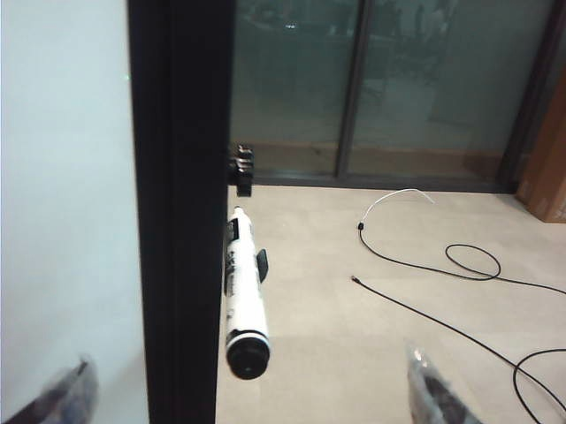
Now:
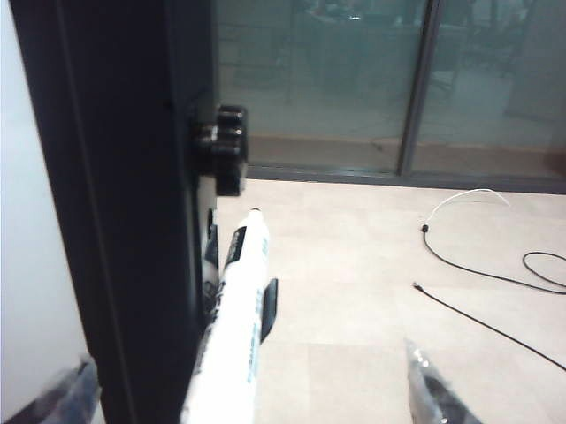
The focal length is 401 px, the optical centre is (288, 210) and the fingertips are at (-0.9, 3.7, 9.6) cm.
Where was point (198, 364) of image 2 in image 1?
[230, 292]
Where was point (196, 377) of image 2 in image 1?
[233, 297]
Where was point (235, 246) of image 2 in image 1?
[232, 230]
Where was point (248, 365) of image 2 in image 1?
[258, 291]
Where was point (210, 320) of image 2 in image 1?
[230, 271]
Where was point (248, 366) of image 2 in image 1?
[257, 291]
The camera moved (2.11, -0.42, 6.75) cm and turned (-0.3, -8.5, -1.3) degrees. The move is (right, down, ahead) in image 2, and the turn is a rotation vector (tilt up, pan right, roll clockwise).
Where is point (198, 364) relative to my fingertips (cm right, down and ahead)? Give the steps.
In image 1: (230, 292)
Lens distortion: small
With the camera's turn undone = (230, 292) rotated by (0.3, 8.5, 1.3) degrees = (288, 288)
Parallax in x = 288 - 198 = 90 px
Pixels from centre = 288 - 288 = 0 px
Depth = (focal length · move right - pixels from centre · move ahead) / parallax = (401 · 2.11 - 0 · 6.75) / 90 = (846.11 - 0) / 90 = 846.11 / 90 = 9.4 cm
Right of the camera = (x - centre x) · depth / focal length = (198 - 288) · 9.4 / 401 = -2.1 cm
Down from the camera = (y - centre y) · depth / focal length = (364 - 210) · 9.4 / 401 = 3.6 cm
From the fingertips = (right, down, depth) - fingertips = (-2.1, 3.6, 9.4) - (-0.9, 3.7, 9.6) = (-1.2, -0.1, -0.2) cm
Between the fingers? yes
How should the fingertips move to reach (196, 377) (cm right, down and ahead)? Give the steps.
In image 1: (233, 297)
Lens distortion: small
With the camera's turn undone = (233, 297) rotated by (0.3, 8.5, 1.3) degrees = (291, 293)
Parallax in x = 291 - 196 = 95 px
Pixels from centre = 291 - 288 = 3 px
Depth = (focal length · move right - pixels from centre · move ahead) / parallax = (401 · 2.11 - 3 · 6.75) / 95 = (846.11 - 20.25) / 95 = 825.86 / 95 = 8.7 cm
Right of the camera = (x - centre x) · depth / focal length = (196 - 288) · 8.7 / 401 = -2.0 cm
Down from the camera = (y - centre y) · depth / focal length = (377 - 210) · 8.7 / 401 = 3.6 cm
From the fingertips = (right, down, depth) - fingertips = (-2.0, 3.6, 8.7) - (-0.9, 3.7, 9.6) = (-1.1, -0.1, -0.9) cm
Between the fingers? yes
